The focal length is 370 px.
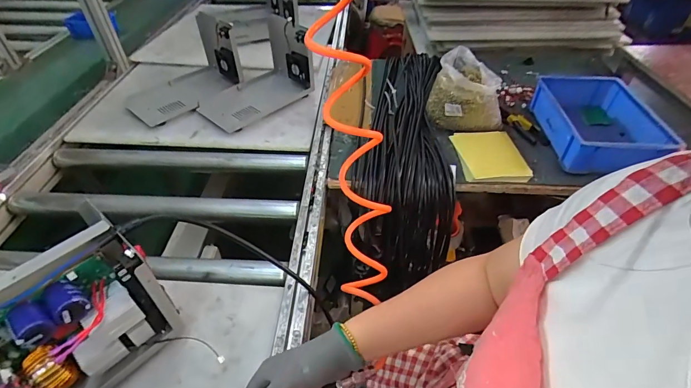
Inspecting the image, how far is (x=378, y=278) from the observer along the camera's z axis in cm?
51.7

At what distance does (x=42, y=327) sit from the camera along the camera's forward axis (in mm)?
402

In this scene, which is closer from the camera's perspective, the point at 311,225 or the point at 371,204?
the point at 371,204

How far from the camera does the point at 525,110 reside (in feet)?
3.149

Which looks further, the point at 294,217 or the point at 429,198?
the point at 429,198

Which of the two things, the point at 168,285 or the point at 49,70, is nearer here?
the point at 168,285

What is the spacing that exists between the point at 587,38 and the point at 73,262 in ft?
4.849

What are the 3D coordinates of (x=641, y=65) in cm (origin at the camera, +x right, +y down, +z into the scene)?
(92.9, -40.5, 115.8)

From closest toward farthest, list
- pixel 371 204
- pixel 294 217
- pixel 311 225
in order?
pixel 371 204 < pixel 311 225 < pixel 294 217

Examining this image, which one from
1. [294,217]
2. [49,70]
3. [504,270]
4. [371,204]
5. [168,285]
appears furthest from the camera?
[49,70]

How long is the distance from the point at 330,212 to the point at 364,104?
0.976 feet

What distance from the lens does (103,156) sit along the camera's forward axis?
0.854 metres

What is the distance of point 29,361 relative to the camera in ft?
1.416

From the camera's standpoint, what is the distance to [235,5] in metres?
1.586

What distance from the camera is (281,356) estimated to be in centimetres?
41.4

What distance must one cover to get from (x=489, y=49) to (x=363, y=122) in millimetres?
529

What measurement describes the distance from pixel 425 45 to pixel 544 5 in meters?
0.384

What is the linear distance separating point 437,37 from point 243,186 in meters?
0.800

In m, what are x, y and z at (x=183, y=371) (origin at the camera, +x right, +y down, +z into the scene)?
(-0.219, 0.240, 0.498)

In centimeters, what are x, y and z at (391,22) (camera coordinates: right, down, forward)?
(28.0, -103.3, 221.7)

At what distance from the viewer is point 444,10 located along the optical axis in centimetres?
115.4

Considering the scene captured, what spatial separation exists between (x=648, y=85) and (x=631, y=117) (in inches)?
13.91

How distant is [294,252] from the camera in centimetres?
63.4
